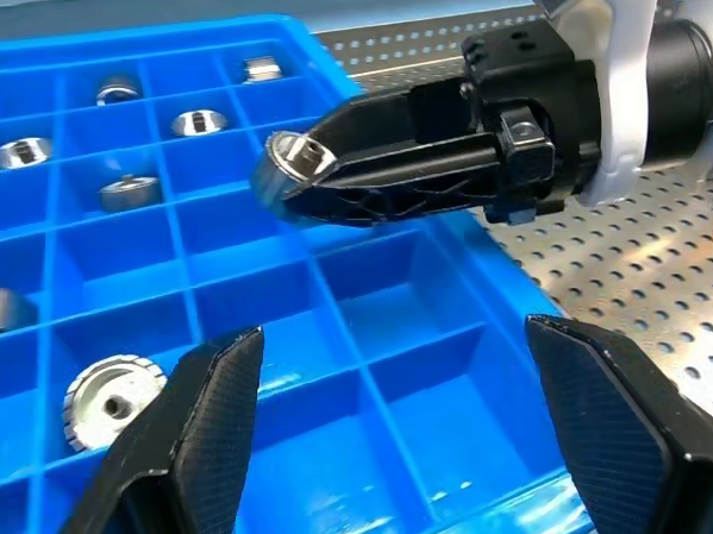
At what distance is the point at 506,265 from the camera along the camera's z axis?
0.555 feet

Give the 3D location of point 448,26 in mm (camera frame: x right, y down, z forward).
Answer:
(88, -231, 448)

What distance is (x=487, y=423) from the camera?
185mm

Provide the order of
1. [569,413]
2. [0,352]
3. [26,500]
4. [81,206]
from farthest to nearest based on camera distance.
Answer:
[81,206]
[0,352]
[26,500]
[569,413]

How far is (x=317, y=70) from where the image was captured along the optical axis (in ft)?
0.957

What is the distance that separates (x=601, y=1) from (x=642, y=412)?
4.91 inches

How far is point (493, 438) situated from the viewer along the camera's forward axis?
18.2 centimetres

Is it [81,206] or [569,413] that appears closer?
[569,413]

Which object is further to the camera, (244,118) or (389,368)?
(244,118)

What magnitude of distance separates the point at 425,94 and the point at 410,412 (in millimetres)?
125

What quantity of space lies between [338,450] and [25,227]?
21.1 centimetres

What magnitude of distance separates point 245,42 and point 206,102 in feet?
0.253

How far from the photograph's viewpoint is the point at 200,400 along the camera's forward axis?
71mm

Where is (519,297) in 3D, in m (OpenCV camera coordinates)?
(0.056, 0.011, 0.160)

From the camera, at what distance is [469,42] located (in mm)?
163

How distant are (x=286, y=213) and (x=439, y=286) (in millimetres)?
75

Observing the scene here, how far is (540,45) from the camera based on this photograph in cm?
15.1

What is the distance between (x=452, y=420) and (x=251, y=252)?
13.1 centimetres

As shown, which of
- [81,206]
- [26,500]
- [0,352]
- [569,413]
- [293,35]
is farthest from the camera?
[293,35]

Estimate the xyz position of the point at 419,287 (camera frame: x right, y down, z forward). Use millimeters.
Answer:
(30, 10, 222)

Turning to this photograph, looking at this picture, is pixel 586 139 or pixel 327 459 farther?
pixel 327 459

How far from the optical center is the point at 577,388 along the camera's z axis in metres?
0.083

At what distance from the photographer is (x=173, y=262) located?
238 millimetres
